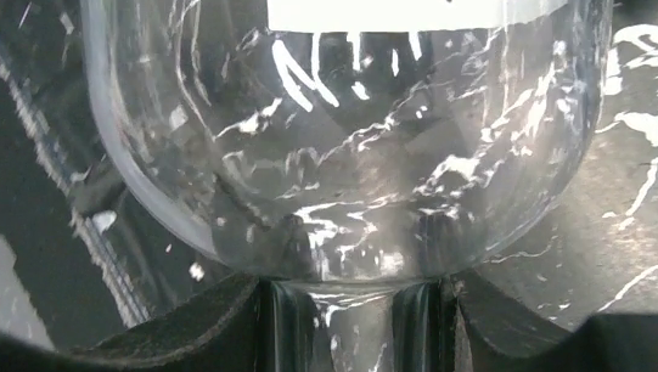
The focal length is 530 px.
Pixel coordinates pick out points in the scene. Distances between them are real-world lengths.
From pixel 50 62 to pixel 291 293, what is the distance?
261 mm

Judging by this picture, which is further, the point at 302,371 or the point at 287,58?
the point at 302,371

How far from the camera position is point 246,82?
89 mm

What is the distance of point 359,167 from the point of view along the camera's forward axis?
0.088 metres

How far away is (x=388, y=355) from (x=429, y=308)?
0.051 ft

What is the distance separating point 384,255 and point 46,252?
0.271 m

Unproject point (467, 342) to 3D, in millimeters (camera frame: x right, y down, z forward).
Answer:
(19, 21, 70)

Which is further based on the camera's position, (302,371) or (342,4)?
(302,371)

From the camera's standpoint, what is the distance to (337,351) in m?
0.108

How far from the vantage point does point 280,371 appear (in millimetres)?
110

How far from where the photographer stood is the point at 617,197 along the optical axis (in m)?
0.224

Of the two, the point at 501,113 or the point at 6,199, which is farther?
the point at 6,199

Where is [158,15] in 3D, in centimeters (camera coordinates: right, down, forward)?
(-2.9, -2.9, 9.3)

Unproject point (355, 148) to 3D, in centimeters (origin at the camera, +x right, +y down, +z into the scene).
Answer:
(0.5, -0.6, 8.7)

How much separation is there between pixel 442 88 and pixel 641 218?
185 mm

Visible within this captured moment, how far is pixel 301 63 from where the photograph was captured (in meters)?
0.086

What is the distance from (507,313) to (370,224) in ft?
0.090

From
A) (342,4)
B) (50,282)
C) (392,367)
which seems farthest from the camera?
(50,282)

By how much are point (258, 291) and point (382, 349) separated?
0.095 ft

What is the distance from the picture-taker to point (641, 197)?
0.221 metres

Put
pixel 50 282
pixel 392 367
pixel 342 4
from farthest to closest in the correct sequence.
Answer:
pixel 50 282 → pixel 392 367 → pixel 342 4

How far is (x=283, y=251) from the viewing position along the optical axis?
9.5 centimetres

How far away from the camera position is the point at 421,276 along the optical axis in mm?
97
